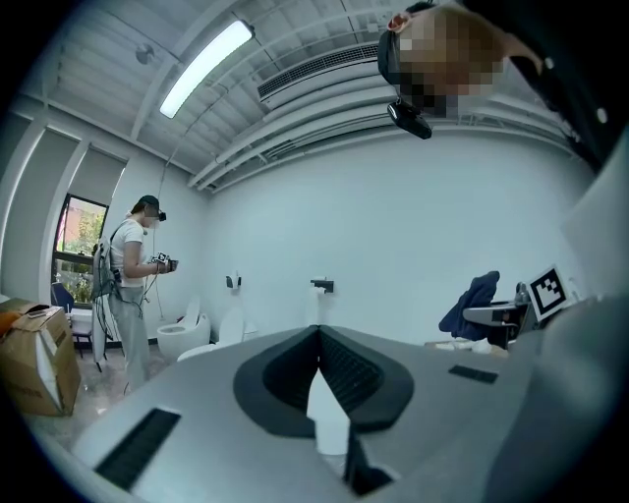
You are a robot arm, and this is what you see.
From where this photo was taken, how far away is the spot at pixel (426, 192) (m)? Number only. 0.976
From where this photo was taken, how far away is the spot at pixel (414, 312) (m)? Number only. 0.897
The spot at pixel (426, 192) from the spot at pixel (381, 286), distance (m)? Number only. 0.835
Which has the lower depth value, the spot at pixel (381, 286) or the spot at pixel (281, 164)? spot at pixel (381, 286)
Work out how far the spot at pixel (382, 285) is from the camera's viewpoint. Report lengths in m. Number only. 1.022
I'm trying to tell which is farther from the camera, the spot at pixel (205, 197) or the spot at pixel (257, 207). spot at pixel (205, 197)
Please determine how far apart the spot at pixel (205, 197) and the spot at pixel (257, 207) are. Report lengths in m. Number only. 1.376
